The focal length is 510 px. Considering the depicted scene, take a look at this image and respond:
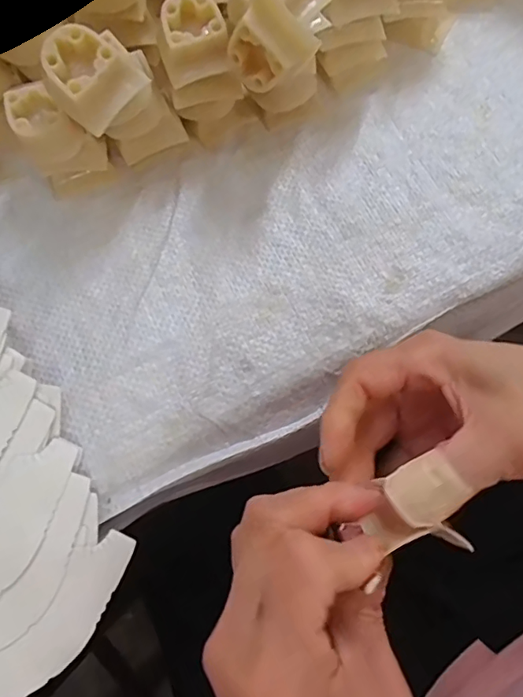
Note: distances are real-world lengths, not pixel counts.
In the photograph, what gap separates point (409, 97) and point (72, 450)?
11.29 inches

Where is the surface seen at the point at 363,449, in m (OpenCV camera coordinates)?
(0.044, 0.044, 0.223)

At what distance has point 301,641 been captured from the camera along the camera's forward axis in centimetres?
14.8

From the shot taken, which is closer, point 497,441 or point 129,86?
point 497,441

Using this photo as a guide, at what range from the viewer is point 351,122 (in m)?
0.32

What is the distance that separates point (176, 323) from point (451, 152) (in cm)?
19.4

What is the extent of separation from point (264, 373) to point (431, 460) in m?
0.11

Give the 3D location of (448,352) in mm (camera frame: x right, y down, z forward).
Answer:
(73, 1, 200)

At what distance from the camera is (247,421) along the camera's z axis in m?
0.26

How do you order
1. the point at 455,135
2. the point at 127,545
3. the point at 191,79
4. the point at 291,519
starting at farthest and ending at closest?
the point at 455,135 → the point at 191,79 → the point at 127,545 → the point at 291,519

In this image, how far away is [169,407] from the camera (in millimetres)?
260

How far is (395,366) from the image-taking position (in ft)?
0.67

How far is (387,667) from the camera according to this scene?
17.0 centimetres

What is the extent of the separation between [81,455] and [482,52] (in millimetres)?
343

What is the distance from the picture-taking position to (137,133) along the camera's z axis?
11.23 inches

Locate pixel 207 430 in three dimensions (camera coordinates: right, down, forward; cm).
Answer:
(-2.7, 4.2, 26.1)

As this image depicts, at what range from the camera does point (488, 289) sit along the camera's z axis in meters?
0.28

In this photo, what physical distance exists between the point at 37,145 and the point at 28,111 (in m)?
0.02

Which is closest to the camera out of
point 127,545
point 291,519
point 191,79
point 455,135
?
point 291,519

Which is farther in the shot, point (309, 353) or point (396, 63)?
point (396, 63)

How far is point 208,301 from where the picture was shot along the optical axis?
10.96 inches

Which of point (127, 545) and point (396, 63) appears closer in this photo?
point (127, 545)

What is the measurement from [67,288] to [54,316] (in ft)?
0.06
